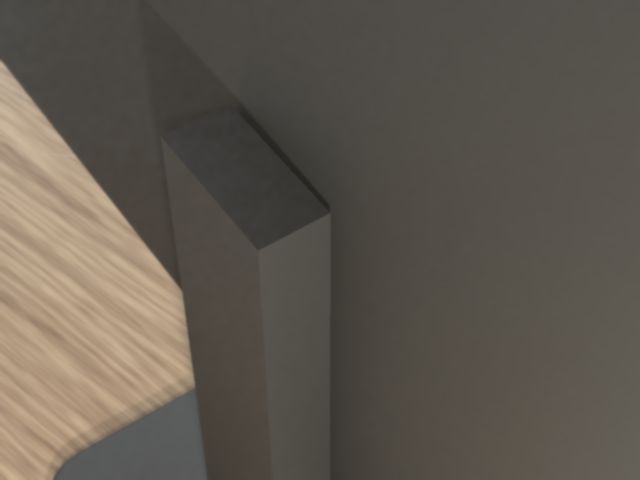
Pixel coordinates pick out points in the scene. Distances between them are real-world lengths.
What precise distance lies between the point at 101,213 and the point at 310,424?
0.327 metres

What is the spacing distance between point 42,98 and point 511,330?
0.358m

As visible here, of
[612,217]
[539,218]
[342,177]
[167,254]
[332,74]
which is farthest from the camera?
[167,254]

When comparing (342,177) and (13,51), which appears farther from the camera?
(13,51)

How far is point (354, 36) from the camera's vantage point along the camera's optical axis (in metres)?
0.329

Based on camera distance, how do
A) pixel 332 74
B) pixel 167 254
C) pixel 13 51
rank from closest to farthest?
pixel 332 74 → pixel 167 254 → pixel 13 51

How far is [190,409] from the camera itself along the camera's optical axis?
2.180ft

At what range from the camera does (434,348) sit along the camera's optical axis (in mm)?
373

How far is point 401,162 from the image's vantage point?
1.111ft

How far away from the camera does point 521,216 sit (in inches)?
11.80

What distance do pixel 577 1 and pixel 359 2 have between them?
0.271 feet

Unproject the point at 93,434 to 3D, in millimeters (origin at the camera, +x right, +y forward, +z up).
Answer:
(-113, 667, -97)

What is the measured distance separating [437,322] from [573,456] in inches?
2.15

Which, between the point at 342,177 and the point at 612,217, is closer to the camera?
the point at 612,217

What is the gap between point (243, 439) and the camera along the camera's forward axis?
488 millimetres

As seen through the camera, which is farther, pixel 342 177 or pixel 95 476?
pixel 95 476

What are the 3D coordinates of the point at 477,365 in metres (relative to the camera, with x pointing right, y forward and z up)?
(0.042, 0.354, -0.033)

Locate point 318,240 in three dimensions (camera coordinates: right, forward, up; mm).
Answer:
(0, 395, 0)

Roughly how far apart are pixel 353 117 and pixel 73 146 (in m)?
0.294

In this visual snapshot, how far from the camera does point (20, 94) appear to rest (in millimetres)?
824

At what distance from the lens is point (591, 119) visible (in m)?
0.260

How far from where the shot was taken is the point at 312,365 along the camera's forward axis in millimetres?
441

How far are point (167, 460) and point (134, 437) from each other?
21 millimetres
